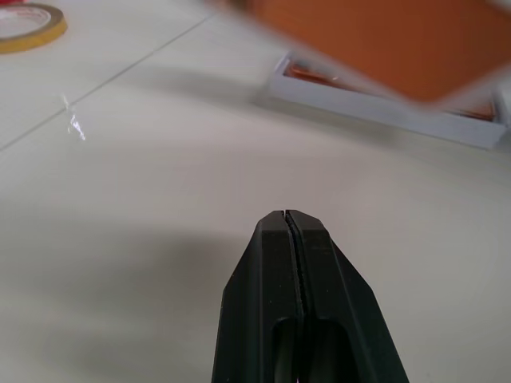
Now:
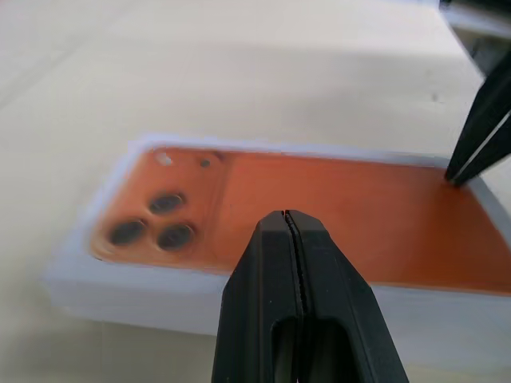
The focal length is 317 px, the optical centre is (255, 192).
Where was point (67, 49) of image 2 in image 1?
out of view
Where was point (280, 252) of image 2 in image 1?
on the gripper
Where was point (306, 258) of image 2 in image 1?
on the gripper
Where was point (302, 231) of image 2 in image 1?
on the gripper
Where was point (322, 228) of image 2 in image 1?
on the gripper
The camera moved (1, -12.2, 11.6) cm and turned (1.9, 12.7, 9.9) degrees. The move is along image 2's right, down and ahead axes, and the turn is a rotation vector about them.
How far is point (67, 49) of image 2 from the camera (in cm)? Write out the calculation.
Match in image 1: out of view, so can't triangulate
Depth ≈ 31.6 cm
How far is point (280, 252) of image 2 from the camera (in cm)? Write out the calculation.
Match in image 1: it moves with the camera, so can't triangulate
Depth ≈ 7.0 cm
